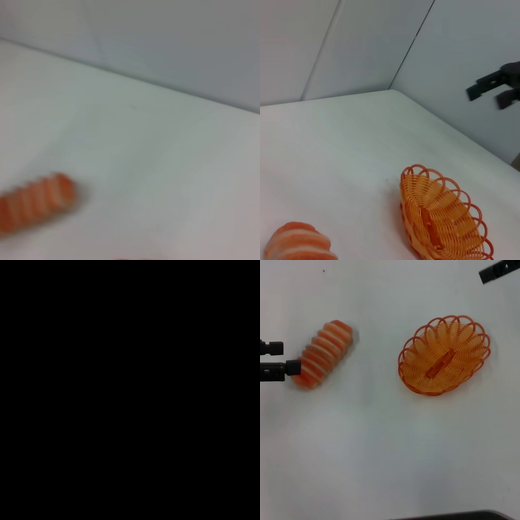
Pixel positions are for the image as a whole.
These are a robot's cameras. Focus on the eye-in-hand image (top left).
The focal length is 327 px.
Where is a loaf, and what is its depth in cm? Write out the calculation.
Position in the image: (21, 206)
Edges: (13, 189), (29, 226)
Span in pixels = √((29 − 13)² + (226 − 189)²) = 40 px
Real span ≈ 5.2 cm
Distance from the camera = focal length × real span ÷ span in pixels = 327 × 5.2 ÷ 40 = 42.5 cm
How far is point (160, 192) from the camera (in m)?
0.413
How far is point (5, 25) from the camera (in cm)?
75.3
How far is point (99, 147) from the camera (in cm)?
49.2
